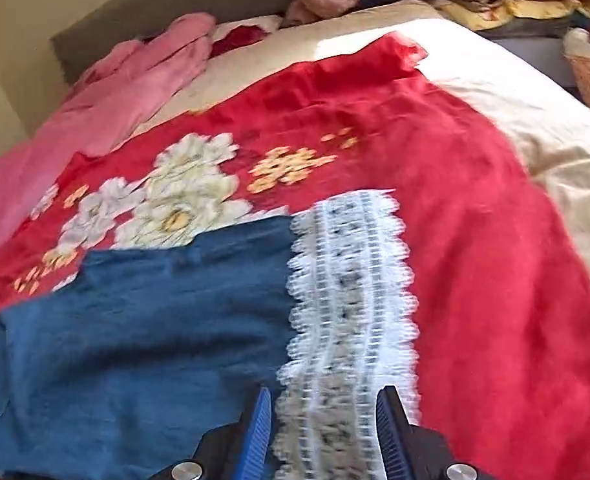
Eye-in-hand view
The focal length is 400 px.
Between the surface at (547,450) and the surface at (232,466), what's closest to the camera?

the surface at (232,466)

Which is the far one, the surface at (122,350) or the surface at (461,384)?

the surface at (122,350)

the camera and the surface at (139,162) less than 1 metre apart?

yes

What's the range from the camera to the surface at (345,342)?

roughly 0.197 metres

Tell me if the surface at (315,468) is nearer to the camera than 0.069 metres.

no

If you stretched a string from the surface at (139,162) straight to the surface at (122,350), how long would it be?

roughly 0.405 metres

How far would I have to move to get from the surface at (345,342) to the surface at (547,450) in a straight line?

roughly 0.115 metres

